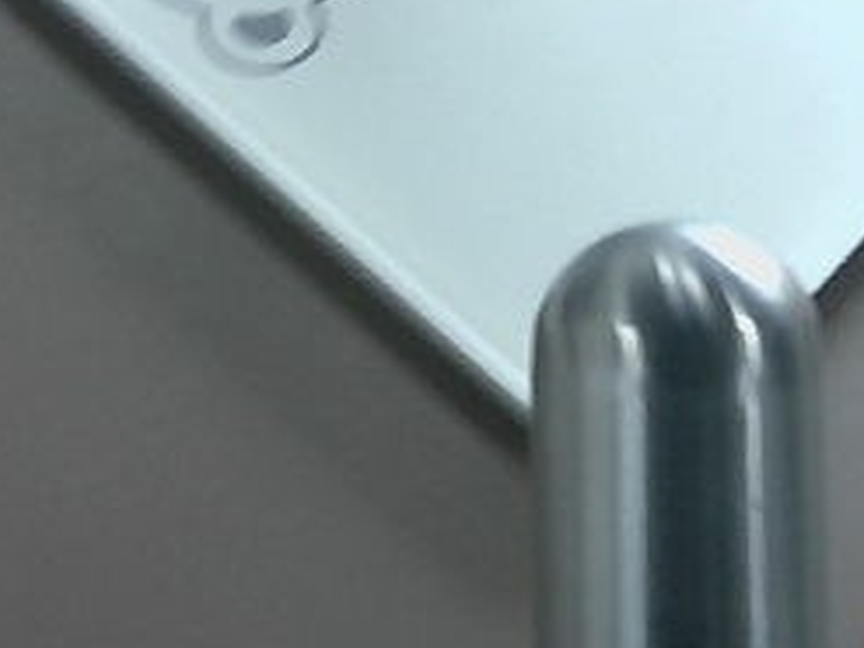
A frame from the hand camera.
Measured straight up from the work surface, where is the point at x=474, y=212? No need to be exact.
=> Its height is 0.02 m.
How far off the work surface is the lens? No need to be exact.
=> The camera is at 0.39 m.
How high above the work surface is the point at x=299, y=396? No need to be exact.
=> It's 0.00 m up.
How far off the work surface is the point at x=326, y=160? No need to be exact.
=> It's 0.02 m up.
